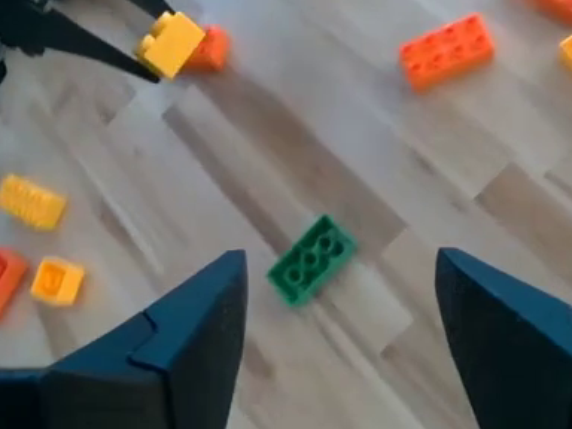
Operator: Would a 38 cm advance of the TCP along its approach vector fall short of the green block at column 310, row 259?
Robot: No
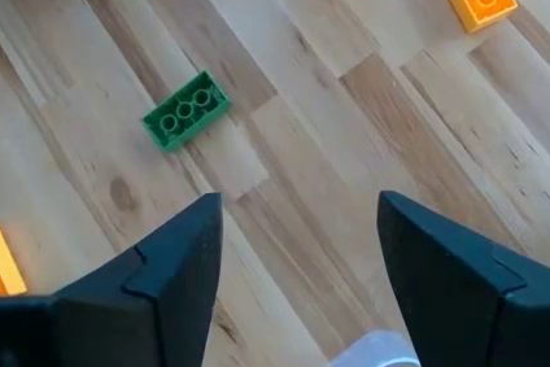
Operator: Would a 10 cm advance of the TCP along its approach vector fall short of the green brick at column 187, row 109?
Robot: Yes
